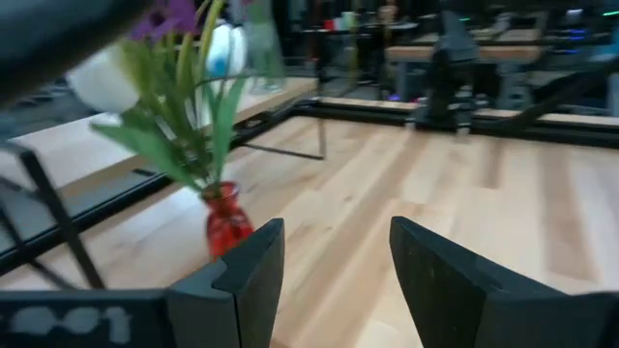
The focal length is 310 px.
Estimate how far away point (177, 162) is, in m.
0.239
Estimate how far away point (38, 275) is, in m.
0.363
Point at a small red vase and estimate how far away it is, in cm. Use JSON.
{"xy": [228, 225], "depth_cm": 28.8}
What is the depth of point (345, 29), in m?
3.914
